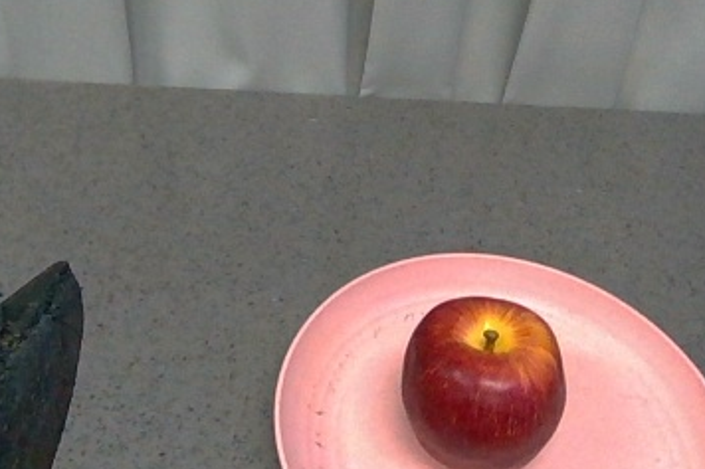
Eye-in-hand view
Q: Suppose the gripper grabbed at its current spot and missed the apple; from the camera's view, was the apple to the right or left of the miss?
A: Right
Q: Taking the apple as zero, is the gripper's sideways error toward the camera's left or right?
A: Left
